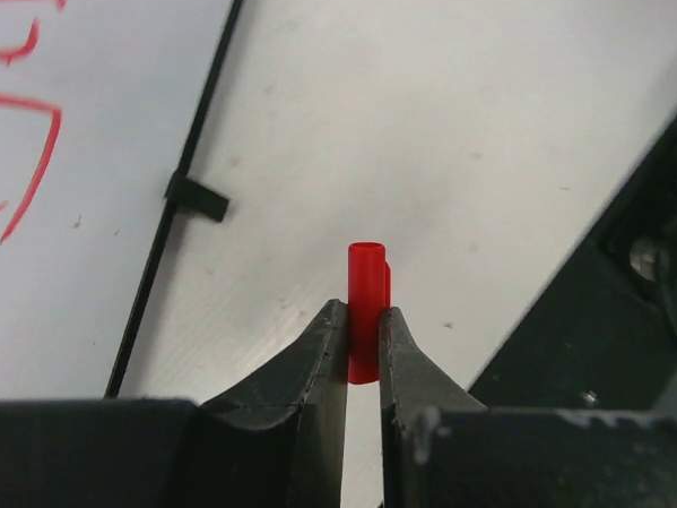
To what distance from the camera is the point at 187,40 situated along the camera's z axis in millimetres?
224

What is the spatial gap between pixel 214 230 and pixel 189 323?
0.05m

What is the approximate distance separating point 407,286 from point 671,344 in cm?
21.4

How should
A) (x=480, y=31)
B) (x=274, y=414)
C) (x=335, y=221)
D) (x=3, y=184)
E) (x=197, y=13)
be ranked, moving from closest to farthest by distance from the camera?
(x=274, y=414), (x=3, y=184), (x=197, y=13), (x=335, y=221), (x=480, y=31)

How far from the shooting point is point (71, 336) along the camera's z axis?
0.21 meters

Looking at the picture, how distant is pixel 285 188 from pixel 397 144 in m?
0.07

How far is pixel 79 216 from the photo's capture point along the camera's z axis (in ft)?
0.67

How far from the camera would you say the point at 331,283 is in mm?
278

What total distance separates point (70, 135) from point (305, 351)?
0.15 metres

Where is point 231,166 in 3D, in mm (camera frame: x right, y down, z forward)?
(-56, -46, 264)

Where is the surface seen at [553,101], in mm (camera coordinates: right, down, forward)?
(142, -101, 312)

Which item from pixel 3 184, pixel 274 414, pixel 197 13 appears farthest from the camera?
pixel 197 13

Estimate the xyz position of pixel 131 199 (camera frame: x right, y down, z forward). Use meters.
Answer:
(-0.088, -0.023, 0.217)

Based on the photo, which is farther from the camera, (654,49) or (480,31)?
(654,49)

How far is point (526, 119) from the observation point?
307 mm

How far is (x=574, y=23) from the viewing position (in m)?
0.32

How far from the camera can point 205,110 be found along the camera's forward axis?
0.23 metres

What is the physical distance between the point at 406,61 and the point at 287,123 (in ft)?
0.27

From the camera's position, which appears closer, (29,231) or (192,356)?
(29,231)

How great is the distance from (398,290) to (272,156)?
0.10m

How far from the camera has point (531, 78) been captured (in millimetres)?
308

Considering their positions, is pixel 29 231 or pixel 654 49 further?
pixel 654 49

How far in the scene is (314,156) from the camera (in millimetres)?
275
